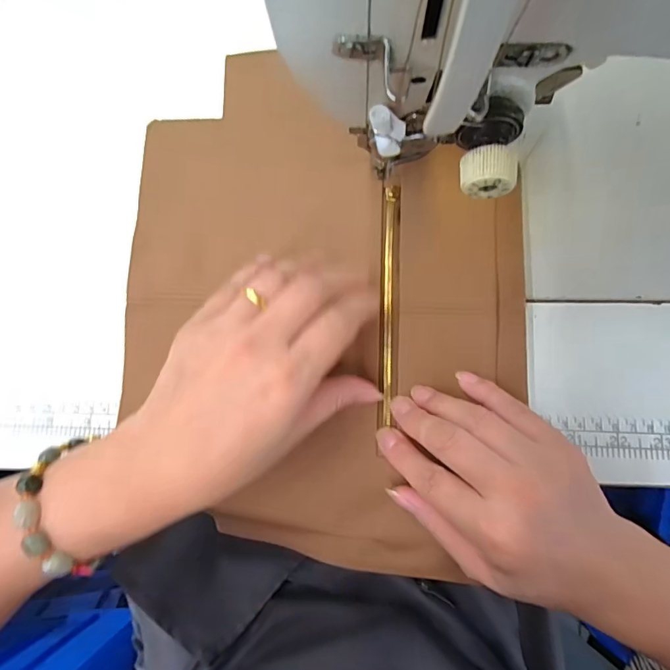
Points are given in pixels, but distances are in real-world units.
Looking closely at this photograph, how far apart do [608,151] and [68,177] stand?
453 millimetres

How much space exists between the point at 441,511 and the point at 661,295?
7.68 inches

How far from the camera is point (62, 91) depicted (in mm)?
386

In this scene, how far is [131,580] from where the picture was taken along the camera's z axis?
0.344m

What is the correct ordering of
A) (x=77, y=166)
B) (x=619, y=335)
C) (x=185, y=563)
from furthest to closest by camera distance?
(x=77, y=166) → (x=185, y=563) → (x=619, y=335)

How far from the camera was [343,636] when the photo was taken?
32.9cm

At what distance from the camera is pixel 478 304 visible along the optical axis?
0.898 ft

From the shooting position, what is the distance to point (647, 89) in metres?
0.285

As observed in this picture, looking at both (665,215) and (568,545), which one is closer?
(568,545)

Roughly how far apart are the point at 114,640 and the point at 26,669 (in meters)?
0.085

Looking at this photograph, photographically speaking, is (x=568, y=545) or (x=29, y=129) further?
(x=29, y=129)

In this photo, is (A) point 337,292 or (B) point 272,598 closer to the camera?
(A) point 337,292

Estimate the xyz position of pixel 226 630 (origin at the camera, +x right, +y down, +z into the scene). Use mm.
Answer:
(-91, 247, 364)

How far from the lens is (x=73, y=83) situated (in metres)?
0.388

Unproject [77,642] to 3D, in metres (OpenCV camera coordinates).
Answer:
(-0.302, 0.361, 0.512)

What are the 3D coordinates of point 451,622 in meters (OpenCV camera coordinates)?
(0.097, 0.240, 0.364)

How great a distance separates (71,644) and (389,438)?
0.516 metres

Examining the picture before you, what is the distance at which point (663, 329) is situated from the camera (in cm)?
27.1

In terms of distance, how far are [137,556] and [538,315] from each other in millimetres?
352

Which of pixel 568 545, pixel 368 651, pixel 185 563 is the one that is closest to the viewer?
pixel 568 545

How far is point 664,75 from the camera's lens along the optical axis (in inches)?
11.23

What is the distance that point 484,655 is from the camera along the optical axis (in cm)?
36.5

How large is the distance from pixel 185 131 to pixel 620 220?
0.299 metres
